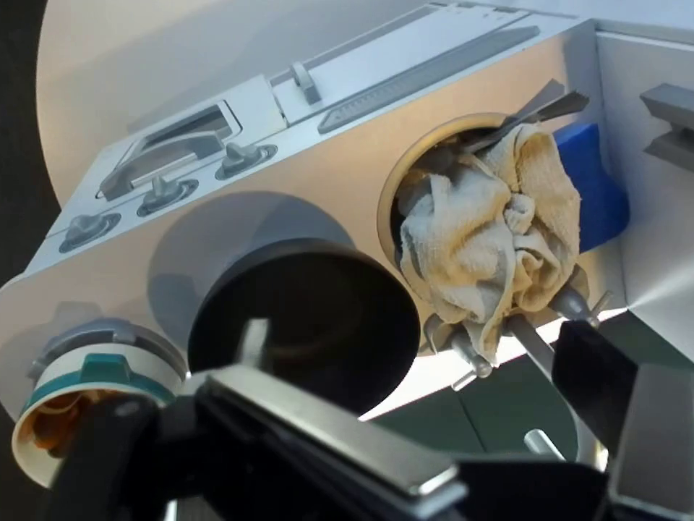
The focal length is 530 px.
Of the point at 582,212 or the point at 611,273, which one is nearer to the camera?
the point at 582,212

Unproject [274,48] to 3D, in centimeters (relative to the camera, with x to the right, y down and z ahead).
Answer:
(-10.9, -31.5, 78.5)

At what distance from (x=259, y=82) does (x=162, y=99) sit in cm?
18.5

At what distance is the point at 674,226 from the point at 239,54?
0.609 metres

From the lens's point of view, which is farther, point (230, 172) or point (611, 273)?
point (611, 273)

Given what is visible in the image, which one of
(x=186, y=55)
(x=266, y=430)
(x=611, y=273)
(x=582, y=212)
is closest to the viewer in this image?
(x=266, y=430)

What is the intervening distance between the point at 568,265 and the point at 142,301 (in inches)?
14.24

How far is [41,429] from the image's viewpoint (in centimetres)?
41.2

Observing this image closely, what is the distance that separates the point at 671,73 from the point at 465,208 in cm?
15.7

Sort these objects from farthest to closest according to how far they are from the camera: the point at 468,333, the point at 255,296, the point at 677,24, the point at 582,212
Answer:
1. the point at 468,333
2. the point at 582,212
3. the point at 255,296
4. the point at 677,24

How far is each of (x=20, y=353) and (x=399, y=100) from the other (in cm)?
37.4

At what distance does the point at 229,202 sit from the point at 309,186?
0.212 ft

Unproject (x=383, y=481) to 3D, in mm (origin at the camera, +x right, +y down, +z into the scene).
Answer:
(5, 32, 76)

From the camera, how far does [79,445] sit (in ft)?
0.280

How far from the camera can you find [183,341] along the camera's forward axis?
1.504 ft

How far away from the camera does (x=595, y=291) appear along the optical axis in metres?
0.542

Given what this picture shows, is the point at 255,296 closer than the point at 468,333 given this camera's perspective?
Yes

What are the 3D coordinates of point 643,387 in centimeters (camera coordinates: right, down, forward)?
(6.9, 3.0, 12.9)

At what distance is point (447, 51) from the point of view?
481 millimetres

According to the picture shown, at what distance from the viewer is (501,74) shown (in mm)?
414

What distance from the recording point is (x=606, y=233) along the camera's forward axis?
1.570ft

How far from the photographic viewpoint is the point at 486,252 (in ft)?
1.413

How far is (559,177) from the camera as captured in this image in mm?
434
